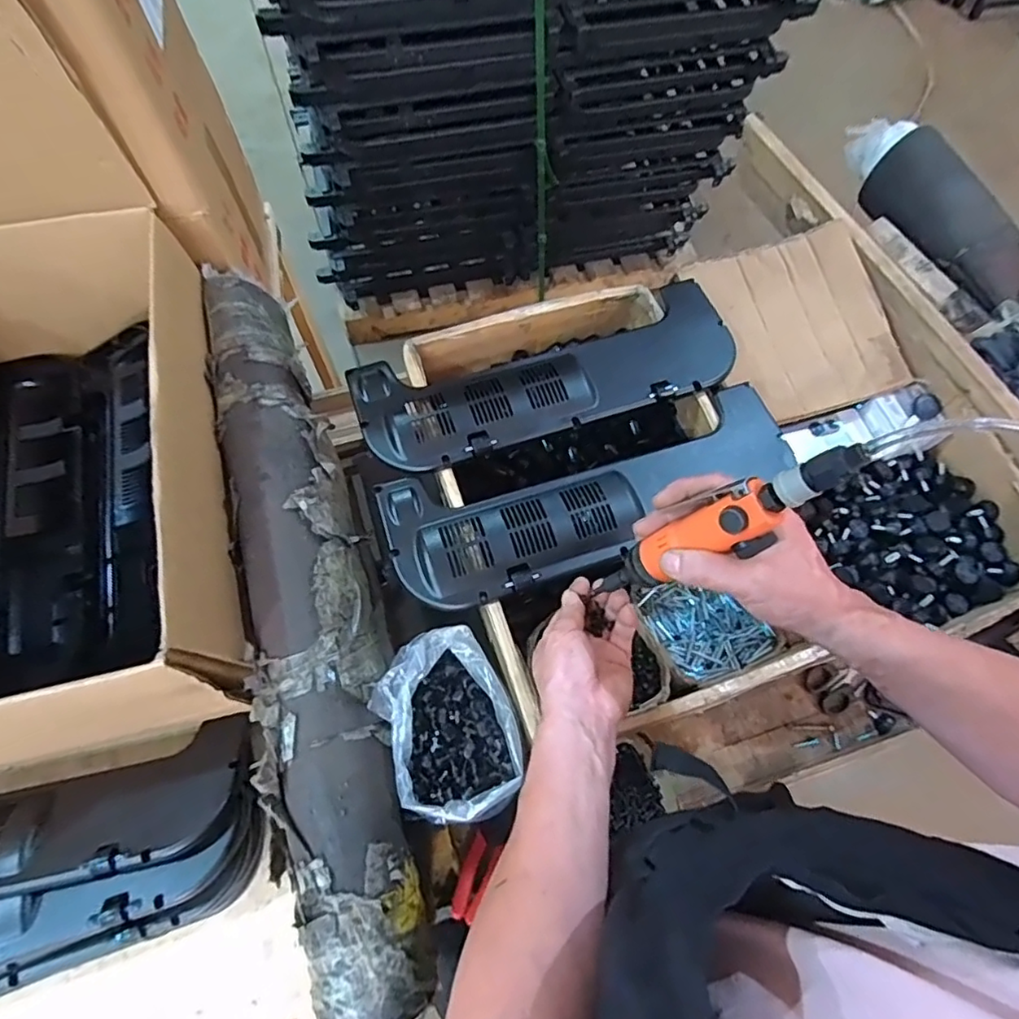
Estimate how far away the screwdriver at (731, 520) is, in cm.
44.6
